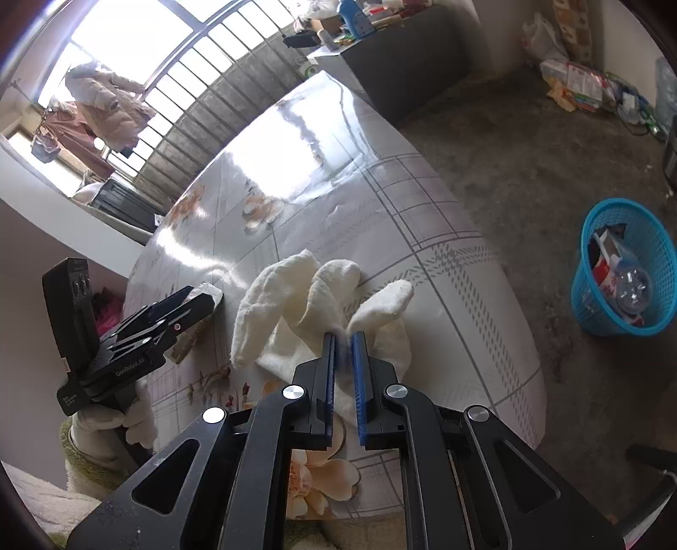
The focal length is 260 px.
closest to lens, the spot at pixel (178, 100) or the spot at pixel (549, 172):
spot at pixel (549, 172)
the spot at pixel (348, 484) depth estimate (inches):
4.3
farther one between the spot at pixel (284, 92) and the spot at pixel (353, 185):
spot at pixel (284, 92)
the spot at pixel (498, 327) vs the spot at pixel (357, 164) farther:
spot at pixel (357, 164)
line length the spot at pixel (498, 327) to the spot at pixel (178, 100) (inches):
97.1
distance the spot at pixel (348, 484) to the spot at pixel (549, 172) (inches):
33.2
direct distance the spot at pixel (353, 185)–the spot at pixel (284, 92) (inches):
88.8
